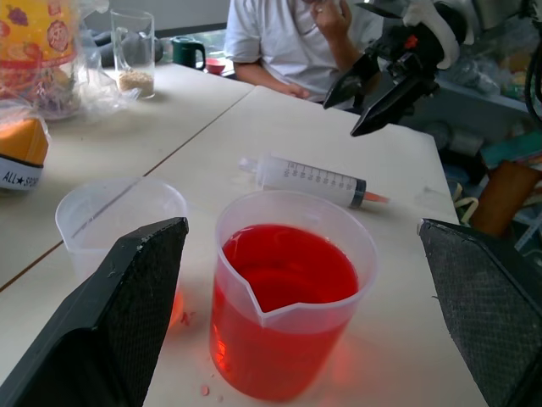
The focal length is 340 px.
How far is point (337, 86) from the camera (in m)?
0.358
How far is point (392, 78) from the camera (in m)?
0.328
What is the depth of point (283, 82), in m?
1.031
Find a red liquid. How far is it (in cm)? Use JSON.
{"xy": [290, 266], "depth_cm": 24.1}
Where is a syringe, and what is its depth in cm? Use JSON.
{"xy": [275, 173], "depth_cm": 39.7}
